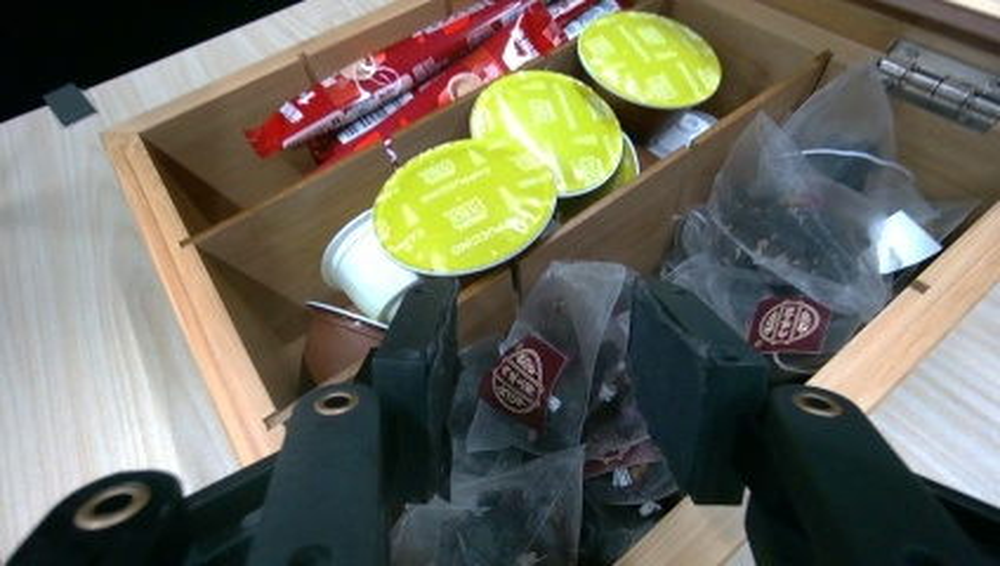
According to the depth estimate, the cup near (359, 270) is 17.2 cm from the camera.
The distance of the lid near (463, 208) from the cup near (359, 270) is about 5.0 cm.
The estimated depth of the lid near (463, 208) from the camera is 14.1 cm.
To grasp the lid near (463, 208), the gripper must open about 5.2 cm.
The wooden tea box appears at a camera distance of 15.8 cm.
